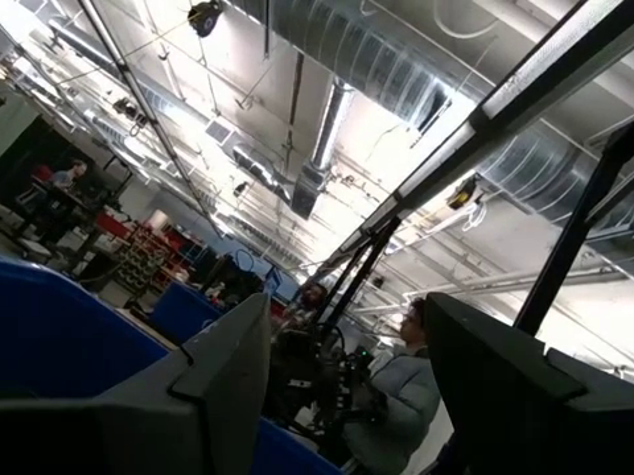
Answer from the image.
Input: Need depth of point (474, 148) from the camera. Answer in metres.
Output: 1.97
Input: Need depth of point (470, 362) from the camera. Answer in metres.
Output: 0.08
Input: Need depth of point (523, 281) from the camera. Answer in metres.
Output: 3.88
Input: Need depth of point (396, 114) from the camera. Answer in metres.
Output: 2.69
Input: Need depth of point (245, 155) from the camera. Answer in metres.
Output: 5.08
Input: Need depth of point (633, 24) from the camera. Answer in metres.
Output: 1.12
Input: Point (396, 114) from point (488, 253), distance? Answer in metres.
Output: 2.07
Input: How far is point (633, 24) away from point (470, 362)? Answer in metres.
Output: 1.43
